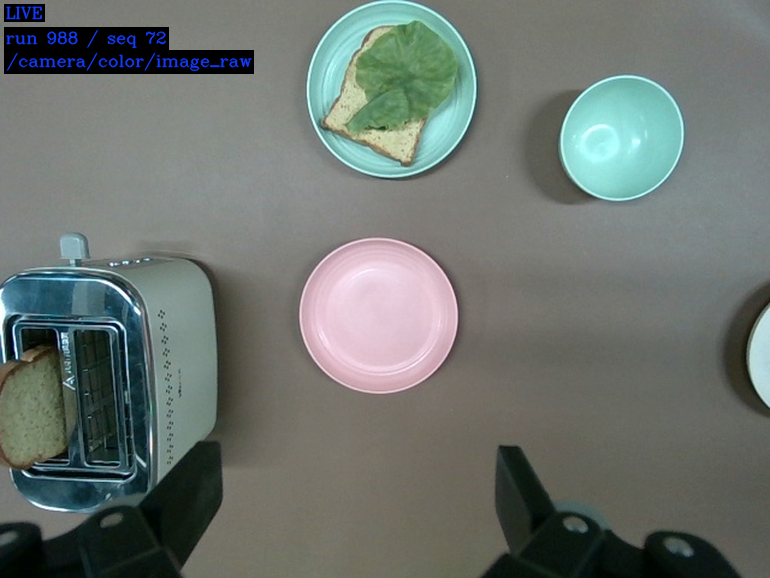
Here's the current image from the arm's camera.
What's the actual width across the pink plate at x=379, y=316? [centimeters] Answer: roughly 20.1 cm
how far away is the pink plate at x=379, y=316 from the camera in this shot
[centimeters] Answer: roughly 60.5 cm
